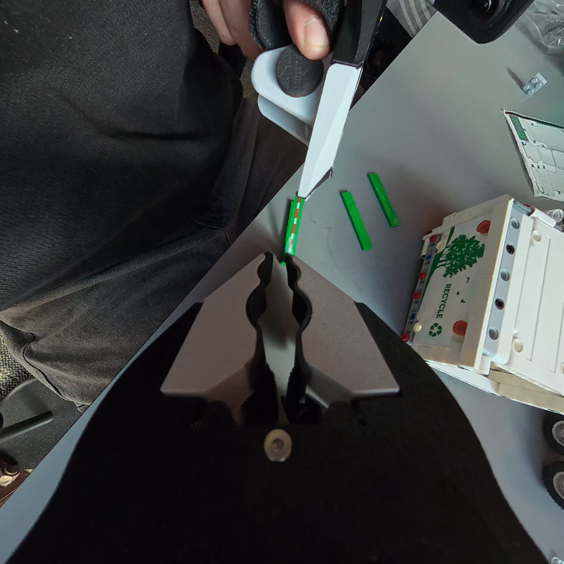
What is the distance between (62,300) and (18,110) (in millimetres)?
198

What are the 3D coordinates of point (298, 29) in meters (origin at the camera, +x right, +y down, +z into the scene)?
(0.009, -0.127, 0.120)

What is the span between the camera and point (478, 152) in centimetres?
24.8

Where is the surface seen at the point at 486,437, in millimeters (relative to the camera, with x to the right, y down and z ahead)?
(143, 109, 165)

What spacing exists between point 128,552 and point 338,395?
0.050 metres

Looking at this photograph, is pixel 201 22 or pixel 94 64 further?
pixel 201 22

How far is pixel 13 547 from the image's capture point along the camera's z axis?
3.74 inches

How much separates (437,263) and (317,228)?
0.088m

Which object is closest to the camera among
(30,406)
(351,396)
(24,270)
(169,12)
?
(351,396)

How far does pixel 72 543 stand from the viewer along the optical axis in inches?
1.50

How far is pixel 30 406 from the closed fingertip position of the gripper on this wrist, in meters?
0.871

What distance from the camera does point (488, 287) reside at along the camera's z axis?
12.2cm

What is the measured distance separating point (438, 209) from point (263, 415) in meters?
0.219

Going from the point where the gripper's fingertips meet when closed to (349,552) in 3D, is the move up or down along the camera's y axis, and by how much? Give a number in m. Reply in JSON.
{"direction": "down", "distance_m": 0.058}

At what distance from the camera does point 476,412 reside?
16.8 cm

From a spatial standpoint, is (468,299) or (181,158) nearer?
(468,299)

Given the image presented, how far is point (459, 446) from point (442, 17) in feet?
1.562

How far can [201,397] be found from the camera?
0.206 ft

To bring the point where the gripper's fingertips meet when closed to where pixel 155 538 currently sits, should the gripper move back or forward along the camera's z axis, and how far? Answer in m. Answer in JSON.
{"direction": "back", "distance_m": 0.114}

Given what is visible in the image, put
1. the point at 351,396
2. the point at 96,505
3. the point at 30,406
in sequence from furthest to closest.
the point at 30,406
the point at 351,396
the point at 96,505

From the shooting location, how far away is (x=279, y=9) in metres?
0.124

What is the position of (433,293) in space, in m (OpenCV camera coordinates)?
(0.101, 0.008, 0.159)

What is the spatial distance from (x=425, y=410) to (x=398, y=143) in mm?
237

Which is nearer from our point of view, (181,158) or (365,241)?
(365,241)

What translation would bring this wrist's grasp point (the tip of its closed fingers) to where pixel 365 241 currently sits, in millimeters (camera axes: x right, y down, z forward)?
(64, -15, 25)

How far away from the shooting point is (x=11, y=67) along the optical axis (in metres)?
0.105

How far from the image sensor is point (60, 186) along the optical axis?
0.129 meters
